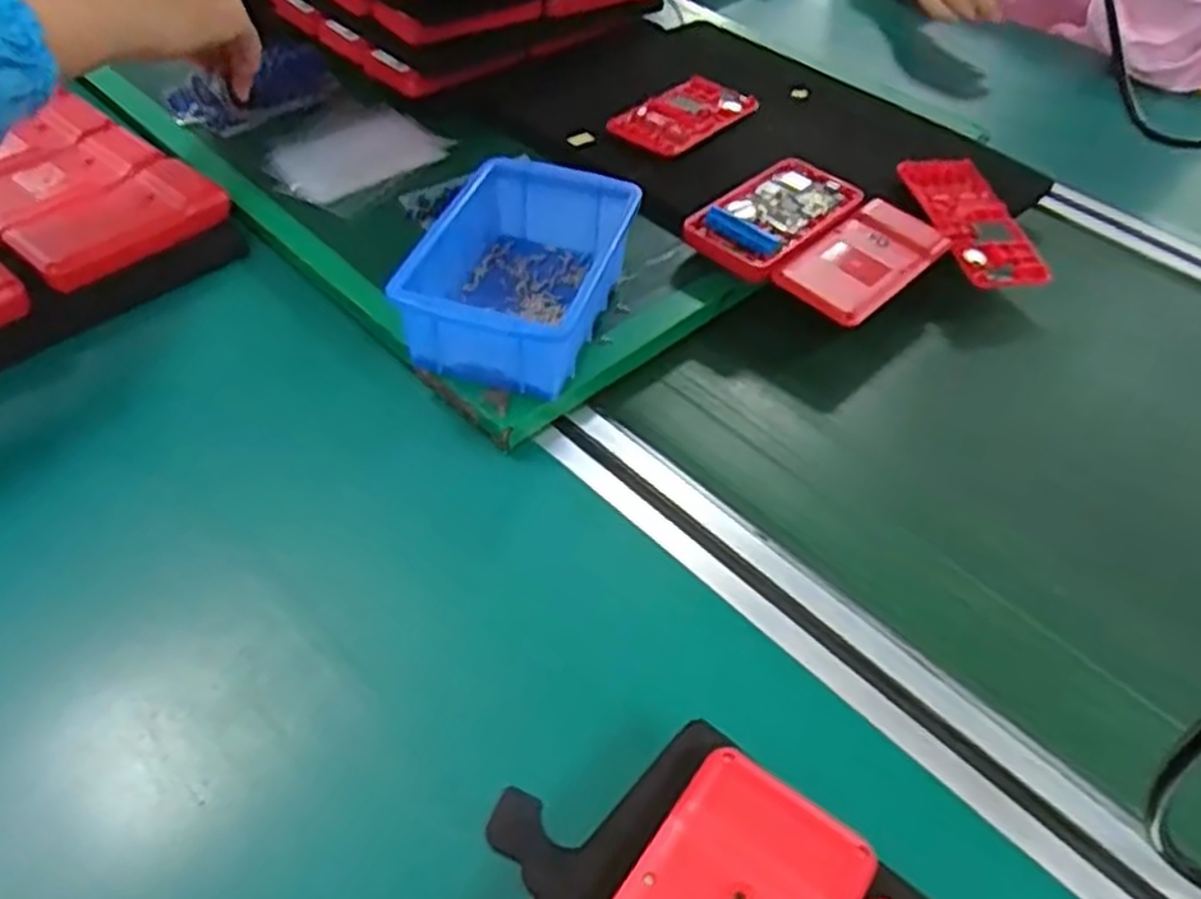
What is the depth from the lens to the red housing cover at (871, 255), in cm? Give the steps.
Opposite edges: (808, 305), (915, 216)
Actual span across the view ≈ 8.6 cm
Apparent span = √((915 − 808)² + (305 − 216)²) = 139 px
Focal length ≈ 870 px
Distance from the camera = focal length × actual span ÷ apparent span = 870 × 8.6 ÷ 139 = 53.8 cm
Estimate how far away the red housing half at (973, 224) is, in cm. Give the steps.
Opposite edges: (898, 164), (1048, 282)
Actual span across the view ≈ 12.6 cm
Apparent span = √((1048 − 898)² + (282 − 164)²) = 191 px
Distance from the camera = focal length × actual span ÷ apparent span = 870 × 12.6 ÷ 191 = 57.4 cm
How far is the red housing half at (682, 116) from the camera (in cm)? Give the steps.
Opposite edges: (606, 130), (758, 102)
Actual span across the view ≈ 11.4 cm
Apparent span = √((758 − 606)² + (130 − 102)²) = 155 px
Distance from the camera = focal length × actual span ÷ apparent span = 870 × 11.4 ÷ 155 = 64.0 cm
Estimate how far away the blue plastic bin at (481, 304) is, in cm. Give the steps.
Opposite edges: (537, 161), (479, 383)
Actual span across the view ≈ 12.8 cm
Apparent span = √((537 − 479)² + (383 − 161)²) = 229 px
Distance from the camera = focal length × actual span ÷ apparent span = 870 × 12.8 ÷ 229 = 48.6 cm
